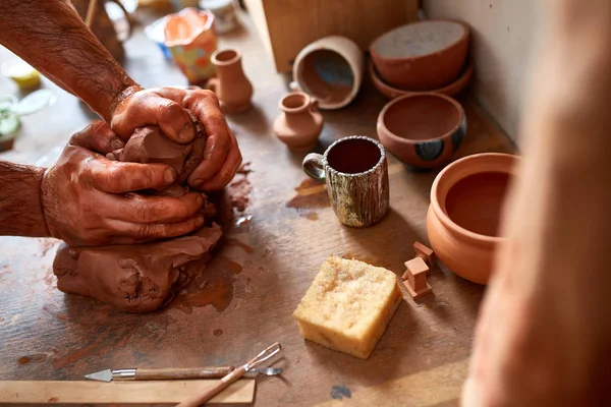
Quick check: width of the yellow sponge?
3.7 inches
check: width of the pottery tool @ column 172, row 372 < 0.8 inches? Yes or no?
yes
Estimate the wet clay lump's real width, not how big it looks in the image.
5.8 inches
